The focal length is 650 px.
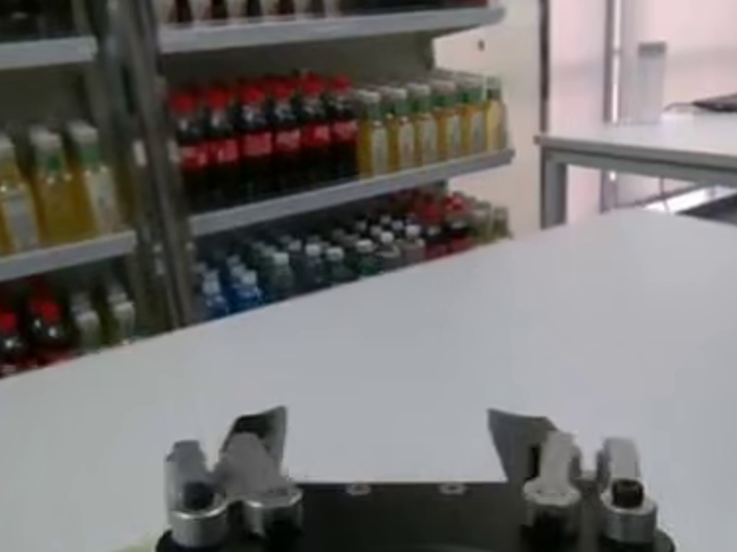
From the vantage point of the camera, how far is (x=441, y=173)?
5.203 feet

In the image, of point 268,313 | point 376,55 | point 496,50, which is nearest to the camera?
point 268,313

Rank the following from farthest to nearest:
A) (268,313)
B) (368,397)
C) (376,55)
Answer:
(376,55)
(268,313)
(368,397)

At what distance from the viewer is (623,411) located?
444 millimetres

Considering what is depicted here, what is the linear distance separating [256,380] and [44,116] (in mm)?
1120

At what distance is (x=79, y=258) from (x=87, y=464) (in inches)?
33.69

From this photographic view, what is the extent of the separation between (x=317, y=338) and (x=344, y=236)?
3.325 ft

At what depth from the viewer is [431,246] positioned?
162.4cm

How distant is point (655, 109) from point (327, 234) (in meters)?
0.866

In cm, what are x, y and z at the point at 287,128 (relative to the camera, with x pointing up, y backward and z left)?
(31.5, -137.9, 17.2)

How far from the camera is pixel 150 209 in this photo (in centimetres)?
117.7

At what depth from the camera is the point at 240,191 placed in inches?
53.62

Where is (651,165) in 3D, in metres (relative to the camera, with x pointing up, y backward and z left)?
(0.224, -1.326, -0.575)

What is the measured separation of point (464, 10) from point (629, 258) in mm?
1019

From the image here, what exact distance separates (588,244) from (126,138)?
809mm

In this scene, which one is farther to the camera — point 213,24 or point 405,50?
point 405,50

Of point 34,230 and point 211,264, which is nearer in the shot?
point 34,230

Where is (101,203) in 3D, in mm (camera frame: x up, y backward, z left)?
(137, -1202, 503)

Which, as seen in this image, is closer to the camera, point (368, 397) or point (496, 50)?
point (368, 397)

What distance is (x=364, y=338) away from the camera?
572 millimetres

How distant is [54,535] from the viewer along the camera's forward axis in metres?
0.359

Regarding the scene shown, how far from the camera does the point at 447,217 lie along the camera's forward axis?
5.413ft

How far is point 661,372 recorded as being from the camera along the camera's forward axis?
1.606ft
